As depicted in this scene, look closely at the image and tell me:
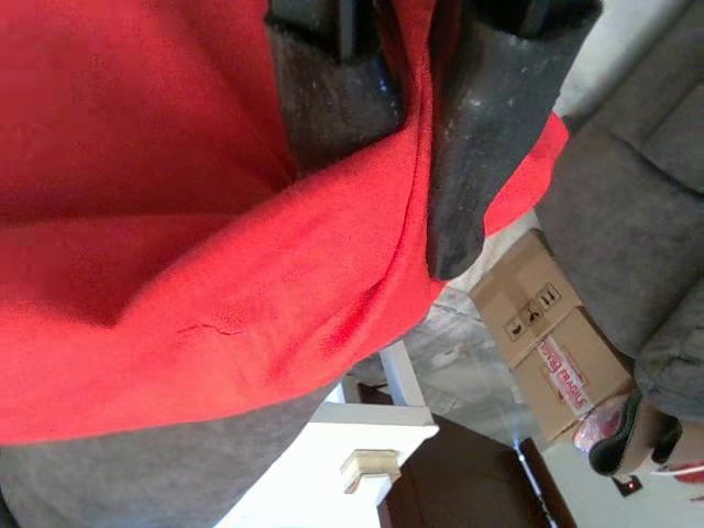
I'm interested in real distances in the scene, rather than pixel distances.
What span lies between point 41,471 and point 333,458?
22.65 inches

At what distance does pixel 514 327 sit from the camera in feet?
3.337

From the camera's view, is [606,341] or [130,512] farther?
[606,341]

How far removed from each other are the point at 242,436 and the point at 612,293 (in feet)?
1.872

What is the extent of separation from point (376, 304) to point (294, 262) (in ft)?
0.060

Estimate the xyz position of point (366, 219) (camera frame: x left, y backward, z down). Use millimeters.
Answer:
(-2, -63, -7)

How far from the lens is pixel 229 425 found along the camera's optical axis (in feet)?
1.165

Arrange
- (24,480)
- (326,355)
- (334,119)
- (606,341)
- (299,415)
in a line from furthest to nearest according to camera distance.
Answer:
(606,341)
(24,480)
(299,415)
(326,355)
(334,119)

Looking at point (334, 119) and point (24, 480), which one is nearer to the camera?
point (334, 119)

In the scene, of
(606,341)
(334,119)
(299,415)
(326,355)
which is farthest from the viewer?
(606,341)

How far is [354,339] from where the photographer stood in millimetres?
80

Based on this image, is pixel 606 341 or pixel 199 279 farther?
pixel 606 341

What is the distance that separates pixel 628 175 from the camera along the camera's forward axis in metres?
0.683

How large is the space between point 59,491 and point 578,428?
2.778 feet

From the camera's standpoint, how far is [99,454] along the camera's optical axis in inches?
14.99

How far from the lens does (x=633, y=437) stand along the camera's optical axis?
27.84 inches

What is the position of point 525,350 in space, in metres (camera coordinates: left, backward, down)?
(-0.384, -0.978, 0.181)

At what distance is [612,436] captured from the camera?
73.3 centimetres

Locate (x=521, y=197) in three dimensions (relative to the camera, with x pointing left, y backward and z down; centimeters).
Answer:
(-3.9, -10.2, -1.7)

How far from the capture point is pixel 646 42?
81.2cm

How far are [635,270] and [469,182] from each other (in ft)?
2.275

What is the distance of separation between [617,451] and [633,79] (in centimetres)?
64.0

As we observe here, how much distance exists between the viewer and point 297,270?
66mm
